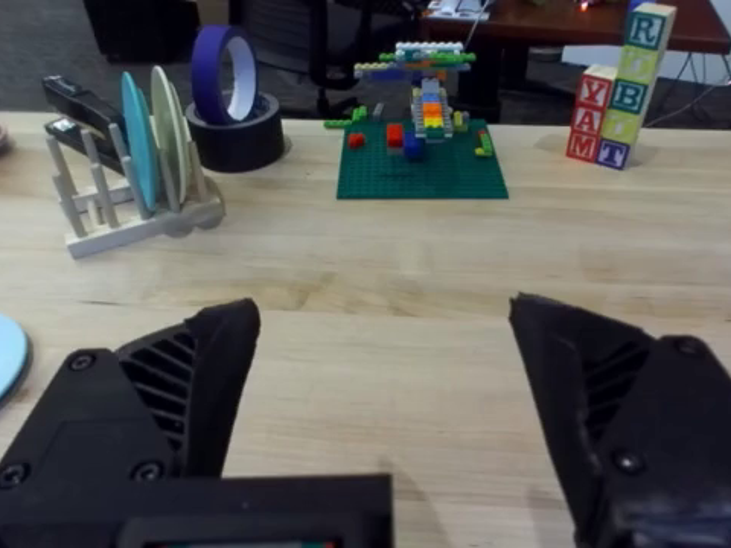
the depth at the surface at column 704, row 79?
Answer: Roughly 2613 millimetres.
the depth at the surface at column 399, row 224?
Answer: Roughly 484 millimetres.
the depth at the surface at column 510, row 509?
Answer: Roughly 290 millimetres.
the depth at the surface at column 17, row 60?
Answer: Roughly 3289 millimetres.
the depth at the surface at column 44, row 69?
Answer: Roughly 3156 millimetres.
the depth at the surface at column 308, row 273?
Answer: Roughly 437 millimetres.
